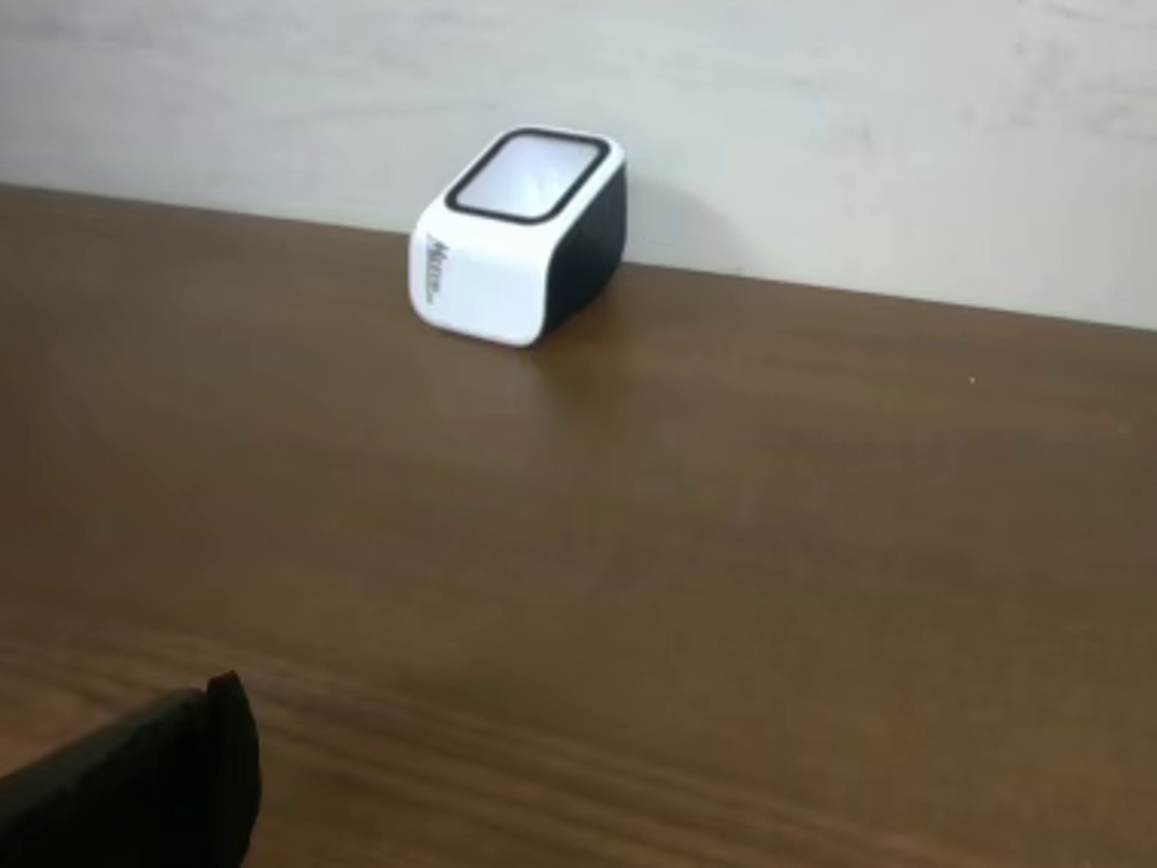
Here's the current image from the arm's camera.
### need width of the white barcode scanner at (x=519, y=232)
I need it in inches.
4.5 in

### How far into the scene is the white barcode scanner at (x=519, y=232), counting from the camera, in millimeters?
527 mm

